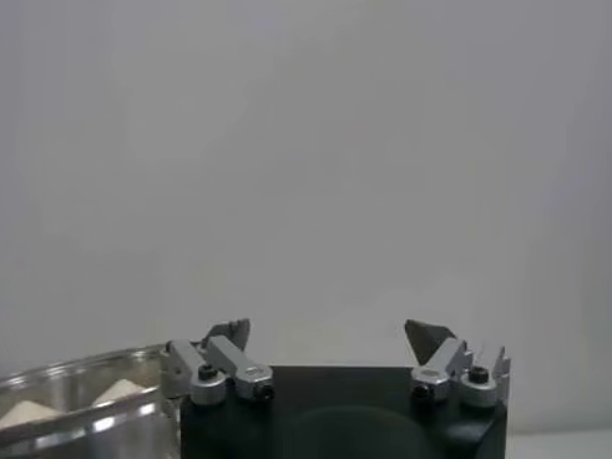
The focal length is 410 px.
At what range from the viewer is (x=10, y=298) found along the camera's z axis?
0.841m

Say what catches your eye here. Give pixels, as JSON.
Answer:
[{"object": "baozi", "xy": [25, 412]}]

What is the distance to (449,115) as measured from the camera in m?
0.632

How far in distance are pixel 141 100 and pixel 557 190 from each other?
0.698 meters

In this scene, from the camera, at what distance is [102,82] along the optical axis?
0.742 meters

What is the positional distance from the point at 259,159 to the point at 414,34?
0.324 meters

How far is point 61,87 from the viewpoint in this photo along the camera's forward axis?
762 mm

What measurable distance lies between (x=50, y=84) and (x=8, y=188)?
0.855ft

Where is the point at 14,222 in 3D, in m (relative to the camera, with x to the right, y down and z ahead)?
(-0.612, -0.014, 0.854)

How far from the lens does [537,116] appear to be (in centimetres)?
59.9

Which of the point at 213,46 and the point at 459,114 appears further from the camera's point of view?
the point at 213,46

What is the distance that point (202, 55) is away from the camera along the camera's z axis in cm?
71.3

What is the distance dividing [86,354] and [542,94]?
2.981ft

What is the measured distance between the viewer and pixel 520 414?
1.905 feet

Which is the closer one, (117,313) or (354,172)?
(354,172)

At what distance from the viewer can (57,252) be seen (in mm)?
819

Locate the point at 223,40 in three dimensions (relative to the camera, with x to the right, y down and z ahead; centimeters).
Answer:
(-14.2, -32.7, 70.6)
